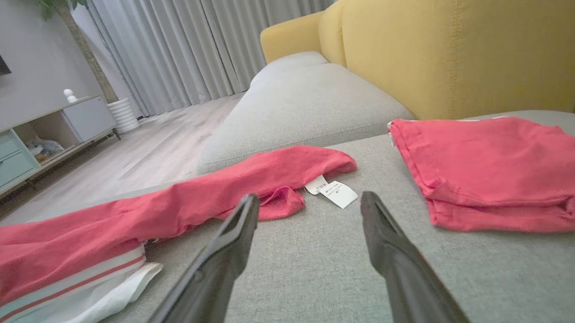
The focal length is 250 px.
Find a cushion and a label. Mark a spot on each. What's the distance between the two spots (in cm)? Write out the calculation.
Cushion: at (318, 107), depth ≈ 66.3 cm
Label: at (336, 190), depth ≈ 27.1 cm
Offset in the image plane ≈ 20.3 cm
Depth offset = 66.3 − 27.1 = 39.2 cm
Distance = √(offset in the image plane² + depth offset²) = √(20.3² + 39.2²) = 44.1 cm
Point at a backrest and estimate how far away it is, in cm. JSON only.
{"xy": [470, 44], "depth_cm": 45.4}
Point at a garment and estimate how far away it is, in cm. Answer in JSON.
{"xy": [508, 174], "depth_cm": 19.5}
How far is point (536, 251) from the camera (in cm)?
17.3
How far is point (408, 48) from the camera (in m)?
0.604
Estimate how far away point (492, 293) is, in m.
0.158
